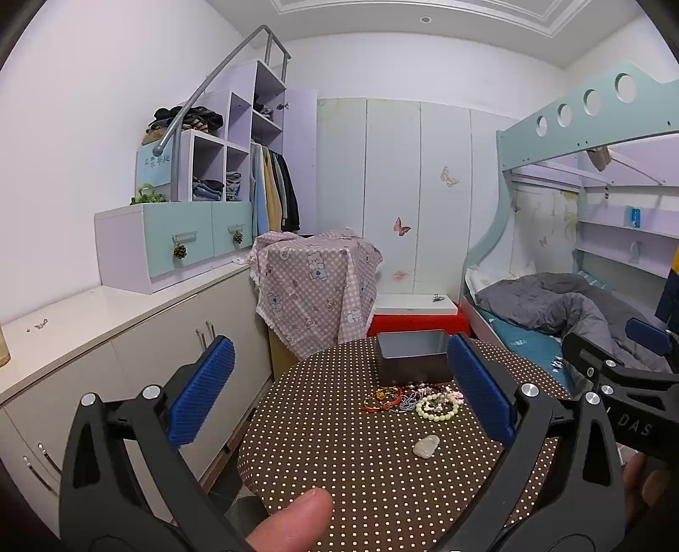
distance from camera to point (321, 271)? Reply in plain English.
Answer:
Around 1.19 m.
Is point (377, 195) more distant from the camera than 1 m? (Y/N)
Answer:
Y.
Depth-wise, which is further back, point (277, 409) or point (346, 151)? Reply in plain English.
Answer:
Point (346, 151) is further.
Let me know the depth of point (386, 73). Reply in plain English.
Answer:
It's roughly 1.60 m from the lens.
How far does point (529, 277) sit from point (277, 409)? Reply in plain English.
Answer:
It comes to 1.76 m.
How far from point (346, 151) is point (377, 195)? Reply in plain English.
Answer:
Roughly 0.39 m in a straight line.
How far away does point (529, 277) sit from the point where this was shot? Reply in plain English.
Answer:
It's about 1.45 m away.
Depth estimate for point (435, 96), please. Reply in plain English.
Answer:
Maybe 1.59 m.
